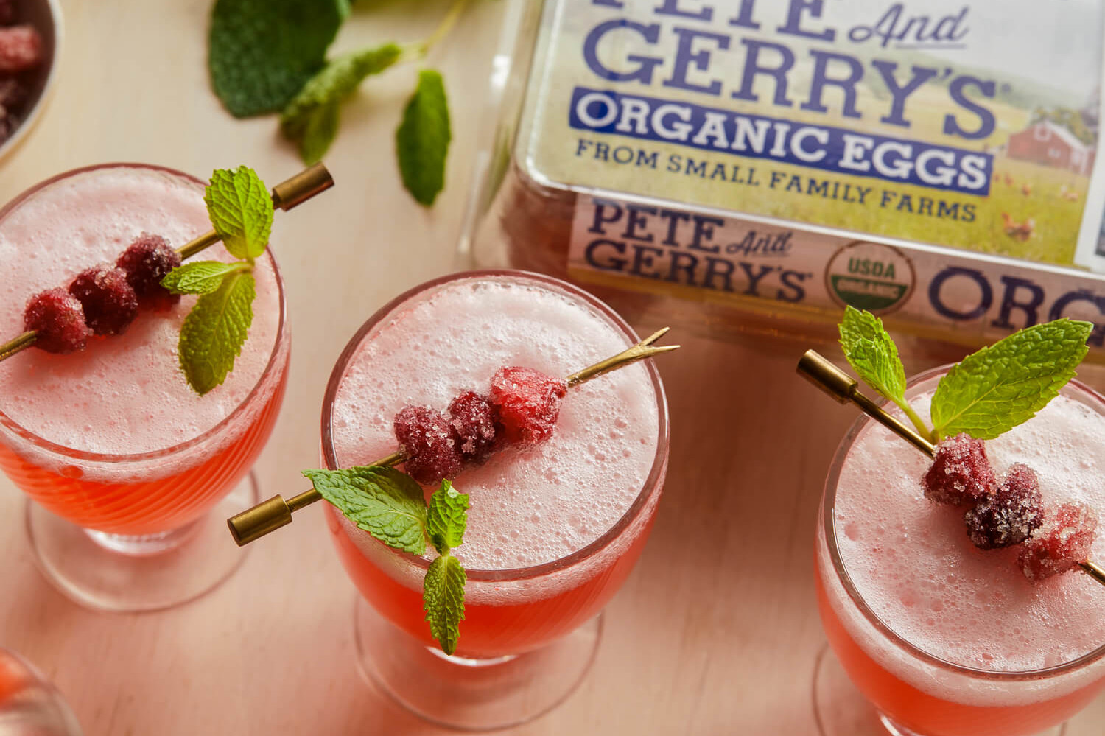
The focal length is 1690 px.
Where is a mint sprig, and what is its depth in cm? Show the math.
Pixel: (974, 378)
Opposite edges: (853, 369), (1072, 376)
Size in the image = sqrt((1072 - 853)**2 + (376 - 369)**2) = 219 px
Actual size ~ 5.4 cm
Depth = focal length * actual size / size in the image = 1690 * 5.4 / 219 = 41.7 cm
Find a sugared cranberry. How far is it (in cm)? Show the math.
Pixel: (1007, 510)
Opposite edges: (976, 546), (1036, 474)
Size in the image = sqrt((1036 - 976)**2 + (546 - 474)**2) = 94 px
Actual size ~ 2.2 cm
Depth = focal length * actual size / size in the image = 1690 * 2.2 / 94 = 39.6 cm
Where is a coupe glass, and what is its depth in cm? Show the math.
Pixel: (501, 605)
Opposite edges: (454, 725), (567, 284)
Size in the image = sqrt((567 - 454)**2 + (725 - 284)**2) = 455 px
Actual size ~ 11.7 cm
Depth = focal length * actual size / size in the image = 1690 * 11.7 / 455 = 43.5 cm
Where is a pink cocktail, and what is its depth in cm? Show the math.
Pixel: (515, 497)
Opposite edges: (488, 726), (508, 272)
Size in the image = sqrt((508 - 488)**2 + (726 - 272)**2) = 454 px
Actual size ~ 11.4 cm
Depth = focal length * actual size / size in the image = 1690 * 11.4 / 454 = 42.4 cm
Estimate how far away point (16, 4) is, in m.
0.529
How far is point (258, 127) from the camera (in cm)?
54.6
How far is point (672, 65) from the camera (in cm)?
49.3
